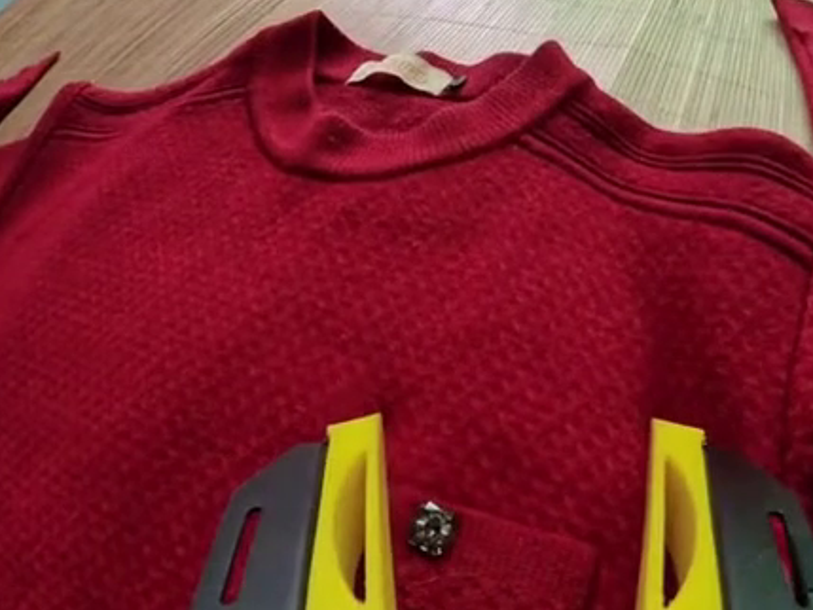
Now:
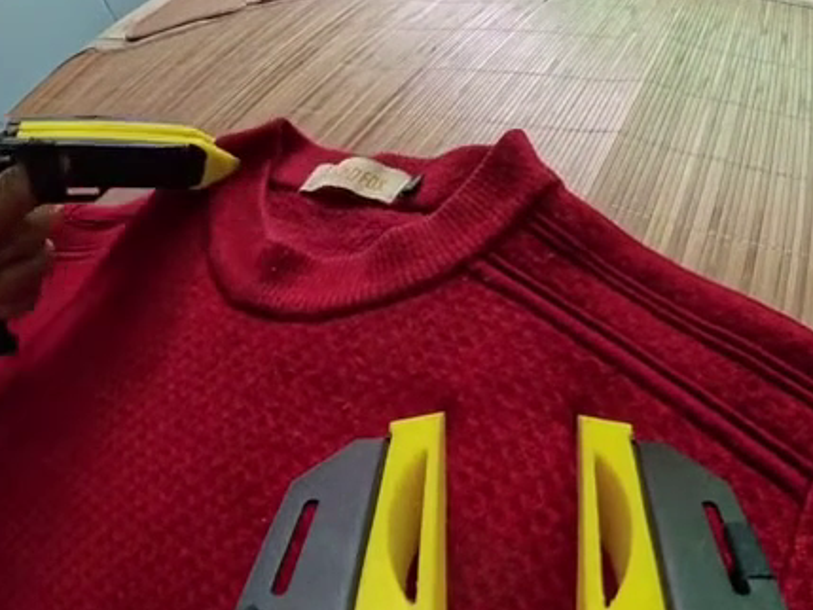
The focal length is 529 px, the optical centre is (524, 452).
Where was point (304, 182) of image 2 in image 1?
[351, 74]
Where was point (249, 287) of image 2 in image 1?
[305, 155]
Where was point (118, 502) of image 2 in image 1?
[172, 338]
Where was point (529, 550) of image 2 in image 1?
[591, 345]
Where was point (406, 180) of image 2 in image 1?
[449, 78]
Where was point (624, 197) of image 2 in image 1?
[638, 102]
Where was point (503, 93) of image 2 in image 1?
[523, 14]
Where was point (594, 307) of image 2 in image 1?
[625, 176]
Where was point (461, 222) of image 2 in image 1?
[507, 105]
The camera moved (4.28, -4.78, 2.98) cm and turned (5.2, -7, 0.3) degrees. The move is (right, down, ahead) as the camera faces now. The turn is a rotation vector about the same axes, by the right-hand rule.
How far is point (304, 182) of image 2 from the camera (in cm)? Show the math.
Same point in image 1: (351, 74)
Lens distortion: too large to triangulate
Depth by eye ~ 23.7 cm
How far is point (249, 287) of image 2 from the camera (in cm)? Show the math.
Same point in image 1: (305, 155)
Lens distortion: too large to triangulate
Depth by eye ~ 20.7 cm
